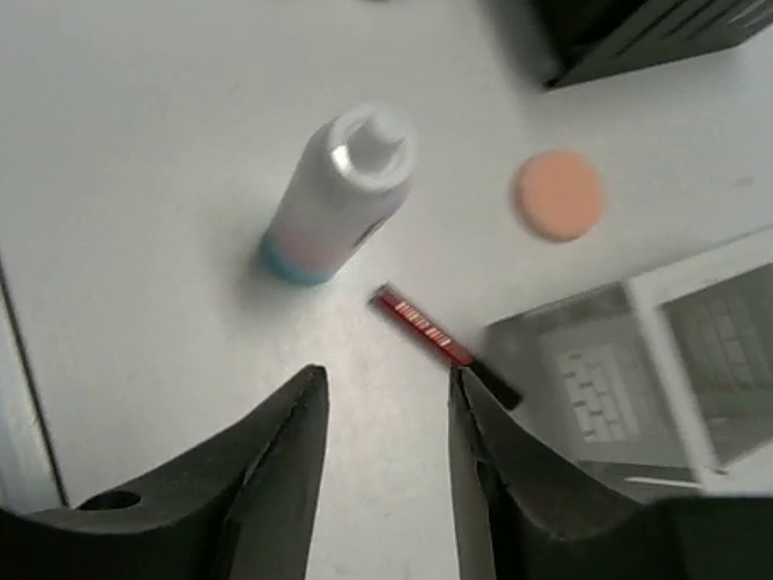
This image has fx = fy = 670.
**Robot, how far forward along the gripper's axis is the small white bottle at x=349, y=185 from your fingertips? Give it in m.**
Approximately 0.103 metres

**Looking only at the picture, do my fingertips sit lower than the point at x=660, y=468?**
No

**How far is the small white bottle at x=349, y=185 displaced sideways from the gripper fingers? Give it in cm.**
1.8 centimetres to the left

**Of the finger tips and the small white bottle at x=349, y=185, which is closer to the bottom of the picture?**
The finger tips

